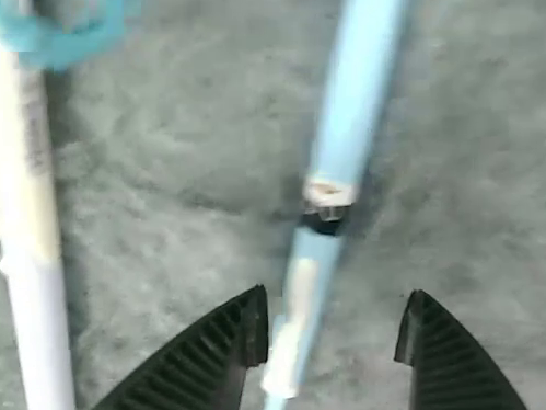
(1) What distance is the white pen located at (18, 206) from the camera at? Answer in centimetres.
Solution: approx. 12.4cm
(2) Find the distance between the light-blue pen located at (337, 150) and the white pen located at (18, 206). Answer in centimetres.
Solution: approx. 7.9cm
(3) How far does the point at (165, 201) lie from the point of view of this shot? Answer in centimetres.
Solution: approx. 12.7cm
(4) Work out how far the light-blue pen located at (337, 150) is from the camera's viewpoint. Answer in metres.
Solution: approx. 0.113m
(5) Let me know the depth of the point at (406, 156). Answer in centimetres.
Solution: approx. 11.8cm
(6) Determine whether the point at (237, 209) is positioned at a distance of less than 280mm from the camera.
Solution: yep
